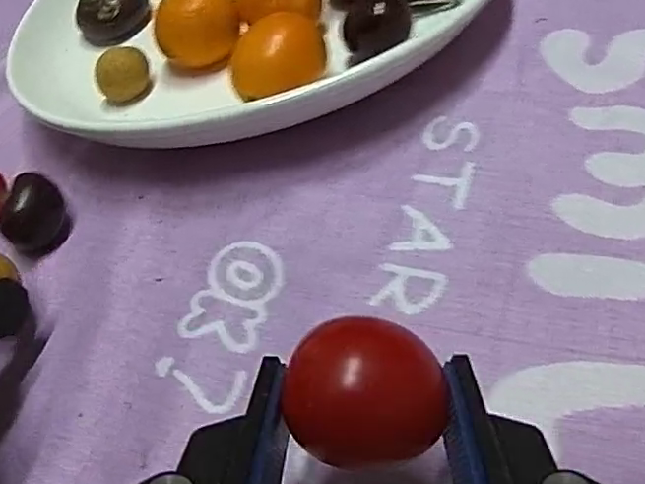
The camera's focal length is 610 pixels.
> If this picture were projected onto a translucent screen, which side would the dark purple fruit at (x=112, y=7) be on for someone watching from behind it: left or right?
Right.
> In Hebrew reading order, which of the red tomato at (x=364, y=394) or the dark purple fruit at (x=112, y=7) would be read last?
The dark purple fruit.
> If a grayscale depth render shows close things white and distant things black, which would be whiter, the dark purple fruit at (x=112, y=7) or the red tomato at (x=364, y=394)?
The red tomato.
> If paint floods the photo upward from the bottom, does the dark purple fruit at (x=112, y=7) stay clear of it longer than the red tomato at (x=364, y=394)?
Yes.
